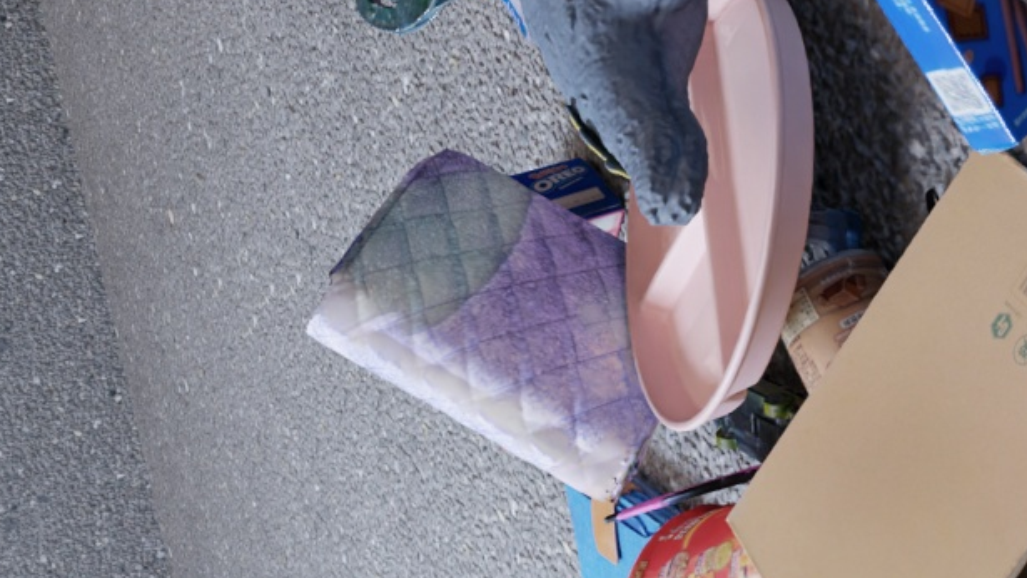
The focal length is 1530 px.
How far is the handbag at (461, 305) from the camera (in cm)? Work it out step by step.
Edges: (347, 248), (656, 427)
Real size ~ 19.8 cm
Size in the image = sqrt((656 - 347)**2 + (427 - 248)**2) = 357 px
Distance = focal length * real size / size in the image = 1530 * 19.8 / 357 = 84.9 cm
